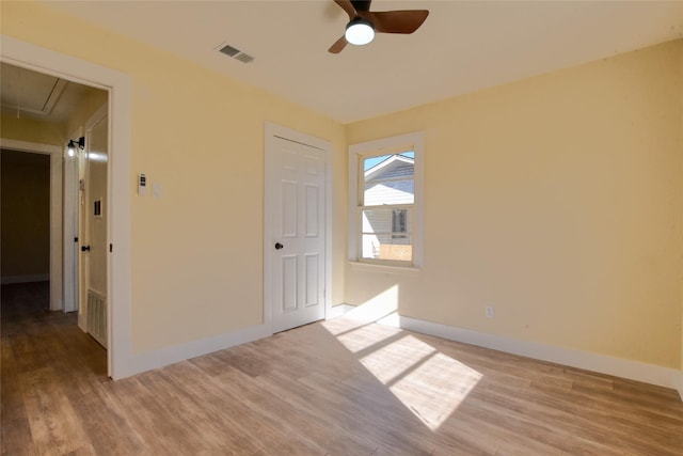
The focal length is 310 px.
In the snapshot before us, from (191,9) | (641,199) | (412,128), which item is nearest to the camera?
(191,9)

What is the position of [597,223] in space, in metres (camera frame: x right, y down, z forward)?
(2.07, -0.03, 2.55)

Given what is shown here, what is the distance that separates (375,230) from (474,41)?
2296 mm

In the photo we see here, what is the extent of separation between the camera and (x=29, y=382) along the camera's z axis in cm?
229

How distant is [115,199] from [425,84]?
2.82 m

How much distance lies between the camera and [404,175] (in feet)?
12.2

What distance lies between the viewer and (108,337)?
2385 millimetres

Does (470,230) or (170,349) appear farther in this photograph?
(470,230)

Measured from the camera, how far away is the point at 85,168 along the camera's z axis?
3422 millimetres

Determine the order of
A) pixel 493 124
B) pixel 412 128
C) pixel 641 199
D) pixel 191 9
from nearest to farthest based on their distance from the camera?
pixel 191 9
pixel 641 199
pixel 493 124
pixel 412 128

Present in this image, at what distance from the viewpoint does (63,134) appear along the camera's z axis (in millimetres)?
4320

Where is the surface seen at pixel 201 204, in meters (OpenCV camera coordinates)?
(-1.25, -0.21, 2.81)

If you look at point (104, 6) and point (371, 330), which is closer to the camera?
point (104, 6)

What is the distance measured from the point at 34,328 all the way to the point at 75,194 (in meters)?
1.73

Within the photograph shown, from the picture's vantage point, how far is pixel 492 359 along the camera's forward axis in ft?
9.14

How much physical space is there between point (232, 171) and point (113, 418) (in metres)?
2.06

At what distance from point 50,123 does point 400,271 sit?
504 centimetres

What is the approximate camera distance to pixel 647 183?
2377 millimetres

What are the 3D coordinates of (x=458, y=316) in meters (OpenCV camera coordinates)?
(1.21, 0.92, 3.26)

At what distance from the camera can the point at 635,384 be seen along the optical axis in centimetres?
233

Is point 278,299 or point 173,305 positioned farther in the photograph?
point 278,299

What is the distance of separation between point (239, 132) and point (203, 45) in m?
0.80

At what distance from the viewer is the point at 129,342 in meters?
2.40
